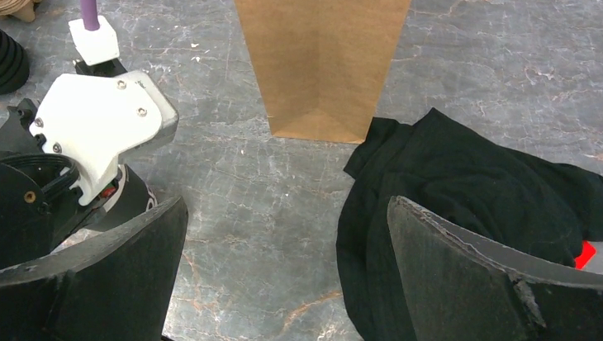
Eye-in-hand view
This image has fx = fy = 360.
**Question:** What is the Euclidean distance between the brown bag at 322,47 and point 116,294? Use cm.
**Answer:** 25.0cm

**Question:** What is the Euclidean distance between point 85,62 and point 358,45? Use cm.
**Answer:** 19.1cm

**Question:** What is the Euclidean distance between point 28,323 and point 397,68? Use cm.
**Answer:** 49.4cm

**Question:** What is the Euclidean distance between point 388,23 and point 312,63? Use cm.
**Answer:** 8.1cm

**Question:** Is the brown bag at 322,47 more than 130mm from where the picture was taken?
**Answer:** yes

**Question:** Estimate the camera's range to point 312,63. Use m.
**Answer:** 0.313m

